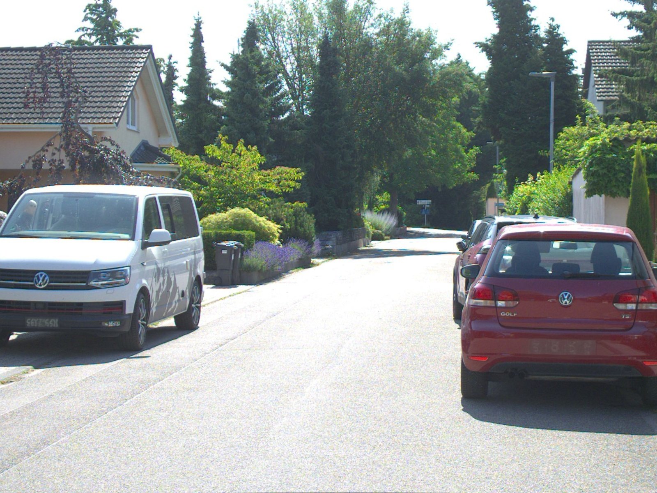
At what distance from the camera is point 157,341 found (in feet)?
56.7

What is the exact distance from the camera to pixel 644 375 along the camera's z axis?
11.1 meters

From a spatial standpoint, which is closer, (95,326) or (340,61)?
(95,326)

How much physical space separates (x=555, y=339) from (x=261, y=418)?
239 centimetres

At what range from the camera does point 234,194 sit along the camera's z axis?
145ft

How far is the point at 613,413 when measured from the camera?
11516mm

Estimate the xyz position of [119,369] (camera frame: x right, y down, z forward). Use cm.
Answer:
(-216, 126, 1455)

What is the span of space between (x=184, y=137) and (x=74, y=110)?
14.7 m

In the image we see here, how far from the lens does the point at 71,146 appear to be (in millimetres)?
32843

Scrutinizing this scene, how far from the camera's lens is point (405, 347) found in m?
16.2

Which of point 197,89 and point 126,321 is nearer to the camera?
point 126,321

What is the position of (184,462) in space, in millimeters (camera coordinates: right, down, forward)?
(-911, 1363, 8950)

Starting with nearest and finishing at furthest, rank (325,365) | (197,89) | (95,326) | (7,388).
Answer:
(7,388) → (325,365) → (95,326) → (197,89)

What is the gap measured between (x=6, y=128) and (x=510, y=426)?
30.9m

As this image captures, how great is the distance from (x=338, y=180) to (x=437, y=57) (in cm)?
726

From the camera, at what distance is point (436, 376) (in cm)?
1361

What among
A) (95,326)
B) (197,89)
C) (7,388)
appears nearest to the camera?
(7,388)

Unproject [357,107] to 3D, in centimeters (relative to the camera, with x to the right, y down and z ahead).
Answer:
(119, -572, 5816)

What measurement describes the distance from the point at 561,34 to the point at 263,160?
21717mm

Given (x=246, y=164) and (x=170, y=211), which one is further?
(x=246, y=164)

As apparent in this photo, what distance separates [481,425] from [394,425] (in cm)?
67

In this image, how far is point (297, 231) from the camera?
137 feet

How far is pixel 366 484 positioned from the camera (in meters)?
8.31
